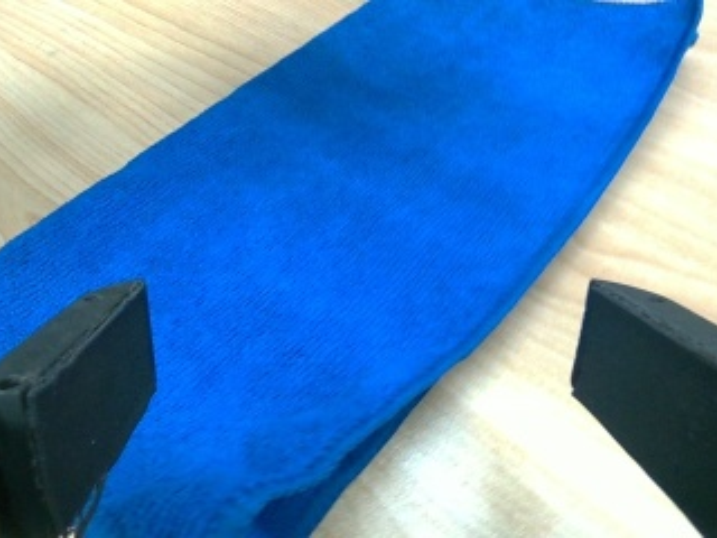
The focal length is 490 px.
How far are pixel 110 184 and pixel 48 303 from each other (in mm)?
56

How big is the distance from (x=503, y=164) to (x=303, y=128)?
84mm

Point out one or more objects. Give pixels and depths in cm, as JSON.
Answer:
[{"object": "blue cloth", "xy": [352, 258], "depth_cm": 16.8}]

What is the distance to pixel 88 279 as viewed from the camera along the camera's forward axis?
162 millimetres

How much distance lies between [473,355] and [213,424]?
7.9 centimetres

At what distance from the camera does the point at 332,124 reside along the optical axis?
0.211 meters

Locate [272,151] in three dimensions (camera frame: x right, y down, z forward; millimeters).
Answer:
(-36, -49, 202)

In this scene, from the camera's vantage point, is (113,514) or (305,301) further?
(305,301)

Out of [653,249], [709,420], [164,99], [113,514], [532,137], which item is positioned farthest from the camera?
[164,99]

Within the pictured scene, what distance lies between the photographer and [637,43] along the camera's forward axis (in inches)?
9.04

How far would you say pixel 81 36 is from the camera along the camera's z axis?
10.82 inches

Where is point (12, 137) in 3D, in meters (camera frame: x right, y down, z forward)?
(-0.169, -0.064, 0.223)

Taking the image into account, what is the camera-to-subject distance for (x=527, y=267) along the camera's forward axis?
0.541 ft

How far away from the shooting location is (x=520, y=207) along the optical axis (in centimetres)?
18.0

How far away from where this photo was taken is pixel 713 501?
0.227 feet

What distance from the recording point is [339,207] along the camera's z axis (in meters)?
0.183

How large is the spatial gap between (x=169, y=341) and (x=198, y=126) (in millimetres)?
108

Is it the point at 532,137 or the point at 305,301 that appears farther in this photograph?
the point at 532,137
